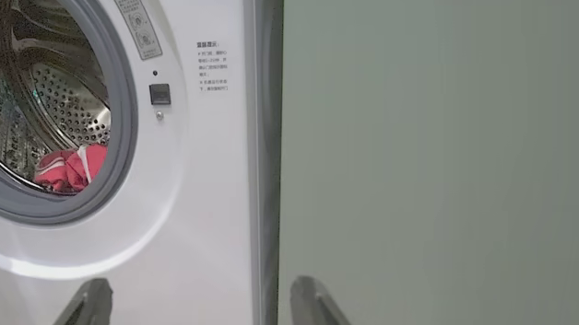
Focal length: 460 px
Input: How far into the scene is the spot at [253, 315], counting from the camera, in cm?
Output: Approximately 60 cm.
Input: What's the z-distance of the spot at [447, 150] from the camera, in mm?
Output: Approximately 524 mm.
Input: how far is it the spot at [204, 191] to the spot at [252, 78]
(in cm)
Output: Approximately 14 cm.
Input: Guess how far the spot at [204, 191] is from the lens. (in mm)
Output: Approximately 542 mm.
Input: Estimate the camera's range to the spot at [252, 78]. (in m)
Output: Approximately 0.50 m.
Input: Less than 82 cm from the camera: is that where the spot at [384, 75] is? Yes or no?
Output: Yes.
